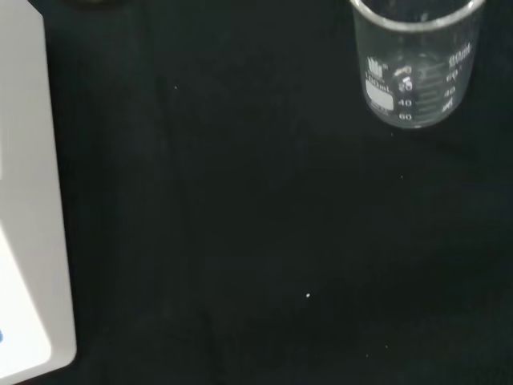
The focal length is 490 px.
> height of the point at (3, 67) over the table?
Its height is 4.6 centimeters.
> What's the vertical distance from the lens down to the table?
The camera is at 22.3 centimeters.
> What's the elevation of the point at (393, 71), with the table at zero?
It's 4.7 centimeters up.
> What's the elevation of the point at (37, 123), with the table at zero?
Its height is 2.2 centimeters.
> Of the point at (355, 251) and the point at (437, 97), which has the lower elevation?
It's the point at (355, 251).
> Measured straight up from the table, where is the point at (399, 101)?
Its height is 2.6 centimeters.
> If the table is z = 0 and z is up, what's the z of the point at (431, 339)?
Its height is 0.0 centimeters.
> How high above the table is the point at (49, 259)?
It's 2.1 centimeters up.
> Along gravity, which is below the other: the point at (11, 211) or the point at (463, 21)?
The point at (11, 211) is lower.
